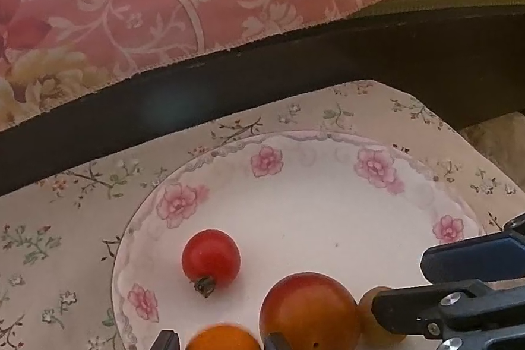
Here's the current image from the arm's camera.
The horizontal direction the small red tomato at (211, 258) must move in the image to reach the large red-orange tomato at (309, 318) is right.
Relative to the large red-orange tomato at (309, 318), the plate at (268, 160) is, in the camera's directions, 0.3 inches to the left, 3.1 inches up and 3.6 inches forward.
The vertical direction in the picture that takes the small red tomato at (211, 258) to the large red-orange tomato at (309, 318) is down.
